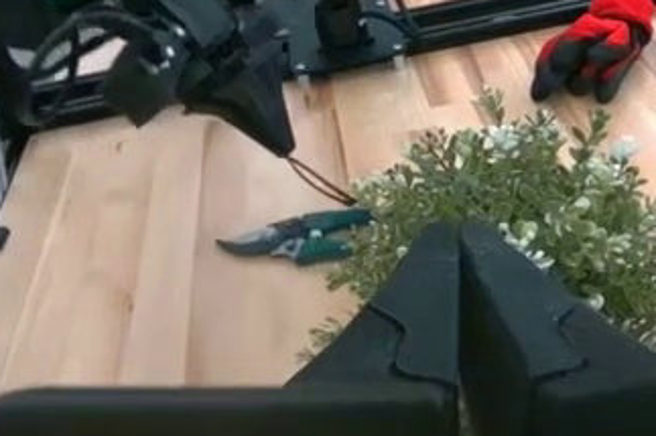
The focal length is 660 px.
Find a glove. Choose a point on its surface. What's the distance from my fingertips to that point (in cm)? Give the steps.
Where the fingertips would meet: at (454, 249), depth ≈ 10.9 cm
Glove: at (587, 55), depth ≈ 61.9 cm
Forward = object depth - fingertip depth = 61.9 - 10.9 = 51.0 cm
Right of the fingertips ≈ 17.6 cm
Down from the fingertips ≈ -9.6 cm
Straight-line distance = sqrt(forward^2 + right^2 + down^2) = sqrt(51.0^2 + 17.6^2 + (-9.6)^2) = 54.8 cm
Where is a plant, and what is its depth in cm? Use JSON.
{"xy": [569, 205], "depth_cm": 25.2}
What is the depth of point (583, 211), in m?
0.251
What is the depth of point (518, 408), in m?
0.068
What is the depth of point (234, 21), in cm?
45.1
